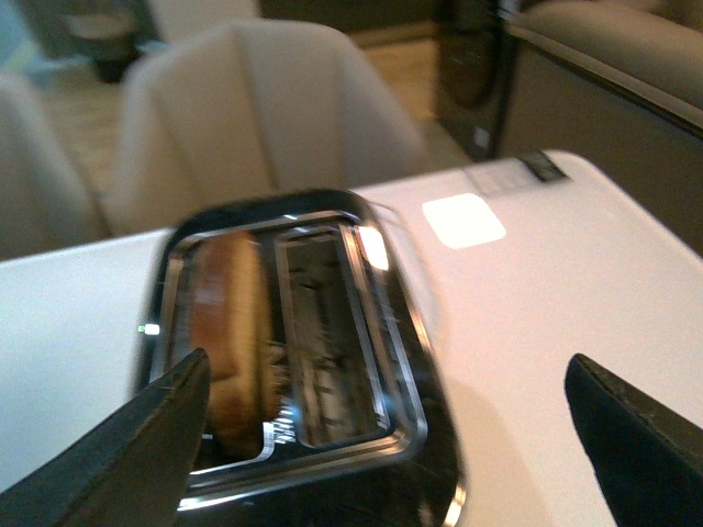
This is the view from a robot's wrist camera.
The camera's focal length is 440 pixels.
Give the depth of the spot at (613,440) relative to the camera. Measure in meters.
Relative to the camera, the spot at (613,440) sits at a depth of 0.084 m.
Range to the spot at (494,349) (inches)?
The range from the camera to the spot at (494,349) is 17.0 in.
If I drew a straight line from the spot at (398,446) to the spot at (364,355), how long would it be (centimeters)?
The estimated distance from the spot at (364,355) to the spot at (398,446) is 5.9 cm.
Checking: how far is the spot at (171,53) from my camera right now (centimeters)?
In this image, the depth of the spot at (171,53) is roughly 66.3 cm.
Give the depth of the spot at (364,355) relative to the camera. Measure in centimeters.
Measured from the camera, the spot at (364,355) is 23.5 cm away.
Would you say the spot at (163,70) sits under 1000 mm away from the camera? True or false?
true
